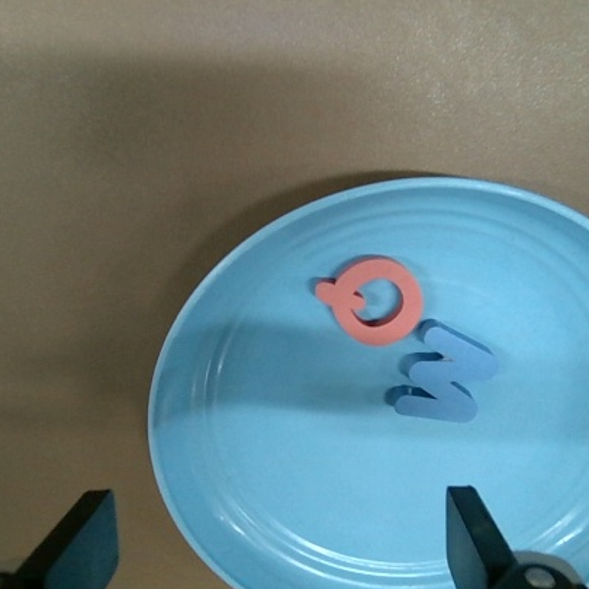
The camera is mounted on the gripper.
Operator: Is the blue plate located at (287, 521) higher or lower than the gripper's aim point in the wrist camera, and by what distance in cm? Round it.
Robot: 5 cm down in the wrist view.
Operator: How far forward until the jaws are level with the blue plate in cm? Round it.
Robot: 7 cm more.
